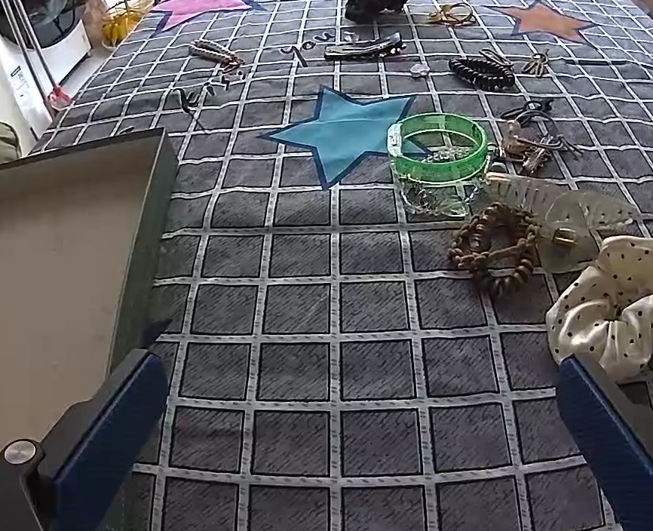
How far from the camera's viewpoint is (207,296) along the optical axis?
0.896ft

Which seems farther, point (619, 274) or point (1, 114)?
point (1, 114)

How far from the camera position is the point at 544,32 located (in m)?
0.454

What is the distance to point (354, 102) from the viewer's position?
38.3cm

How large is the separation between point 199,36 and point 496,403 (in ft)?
1.724

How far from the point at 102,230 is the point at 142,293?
8.5 cm

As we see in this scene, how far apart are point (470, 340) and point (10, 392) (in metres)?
0.275

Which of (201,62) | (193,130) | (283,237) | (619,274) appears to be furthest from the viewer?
(201,62)

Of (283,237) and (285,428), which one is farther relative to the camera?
(283,237)

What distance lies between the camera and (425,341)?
0.791ft

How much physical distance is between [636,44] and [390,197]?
0.435 metres

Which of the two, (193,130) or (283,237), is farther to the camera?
(193,130)

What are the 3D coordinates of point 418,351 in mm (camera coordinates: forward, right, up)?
(237, 47, -46)

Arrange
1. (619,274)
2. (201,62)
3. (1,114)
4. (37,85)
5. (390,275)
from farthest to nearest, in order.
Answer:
(37,85) → (1,114) → (201,62) → (390,275) → (619,274)

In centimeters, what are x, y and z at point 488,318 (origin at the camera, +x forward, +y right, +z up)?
(24.4, 8.8, -3.0)

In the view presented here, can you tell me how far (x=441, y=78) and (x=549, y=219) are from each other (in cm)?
20.6

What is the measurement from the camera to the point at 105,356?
0.249 meters

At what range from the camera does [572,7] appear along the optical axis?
51.1 centimetres

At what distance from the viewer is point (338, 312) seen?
0.849 feet

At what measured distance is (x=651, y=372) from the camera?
208 millimetres

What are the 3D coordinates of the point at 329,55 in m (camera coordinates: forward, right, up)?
(0.437, 0.001, 0.211)

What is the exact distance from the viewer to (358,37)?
46.4 cm

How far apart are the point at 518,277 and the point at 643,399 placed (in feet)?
0.331
